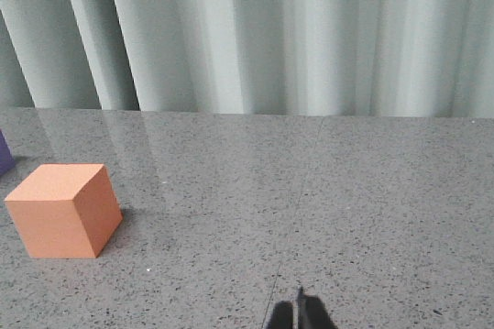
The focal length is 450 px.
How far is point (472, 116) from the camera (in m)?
0.647
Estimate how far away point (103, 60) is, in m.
0.649
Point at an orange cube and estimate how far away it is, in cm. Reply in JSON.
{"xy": [64, 210], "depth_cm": 36.8}
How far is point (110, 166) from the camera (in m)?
0.538
